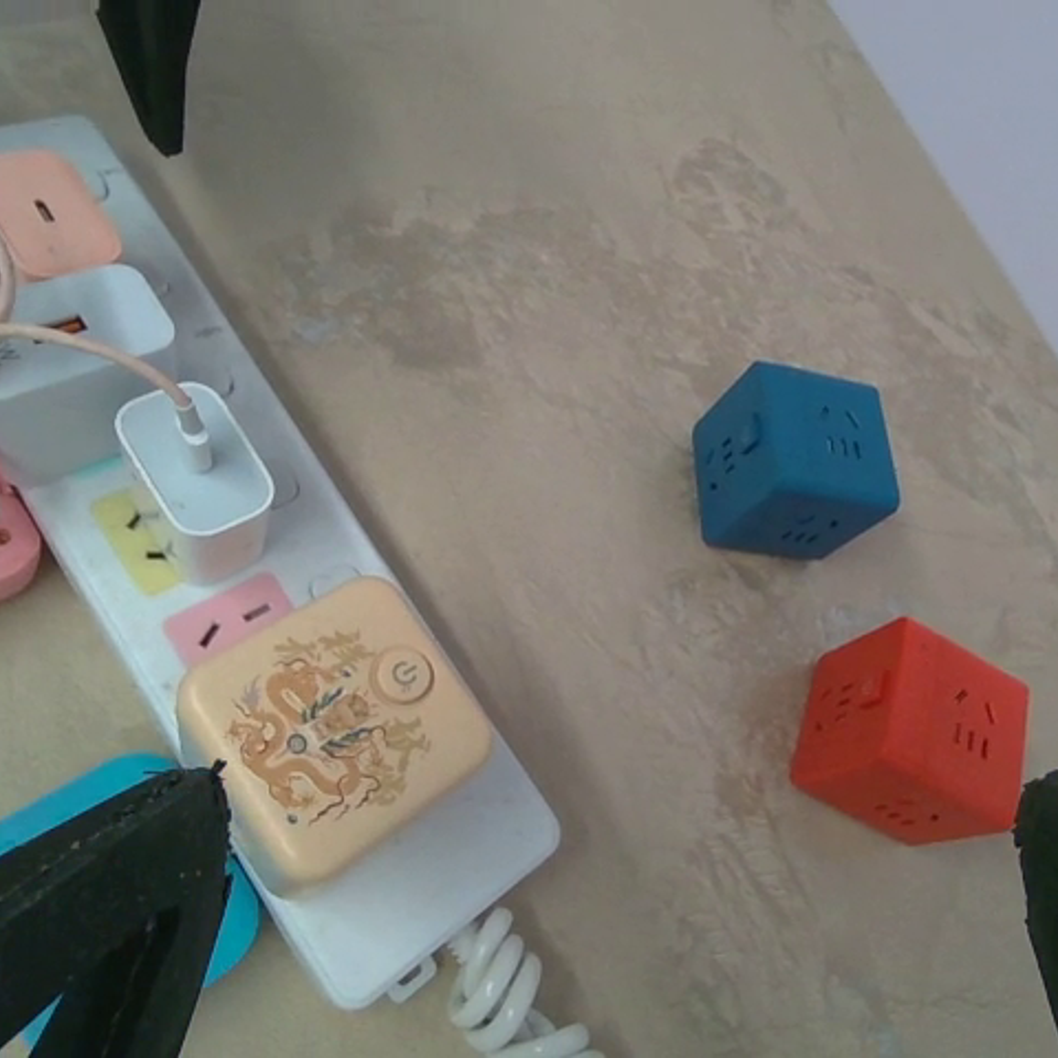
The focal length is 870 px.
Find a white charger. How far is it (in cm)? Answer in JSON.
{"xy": [206, 519], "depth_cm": 21.4}
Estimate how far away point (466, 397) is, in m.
0.35
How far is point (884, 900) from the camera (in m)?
0.33
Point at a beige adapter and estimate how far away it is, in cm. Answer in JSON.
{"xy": [338, 717], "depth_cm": 19.3}
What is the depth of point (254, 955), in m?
0.24
